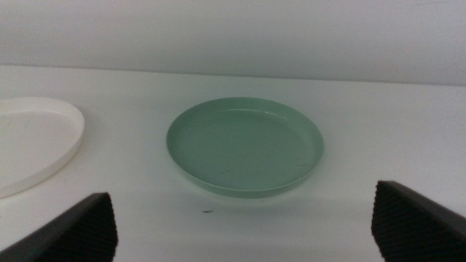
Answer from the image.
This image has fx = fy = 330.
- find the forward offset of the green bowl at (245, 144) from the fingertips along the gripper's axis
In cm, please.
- 28.6 centimeters
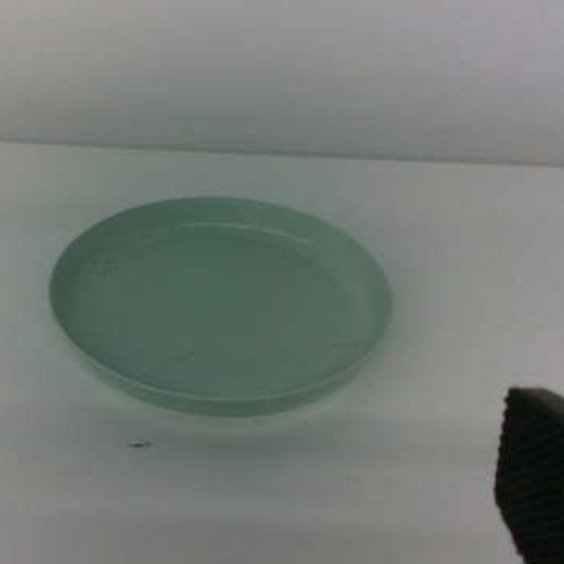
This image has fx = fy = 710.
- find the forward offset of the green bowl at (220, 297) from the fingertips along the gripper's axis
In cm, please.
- 28.9 centimeters
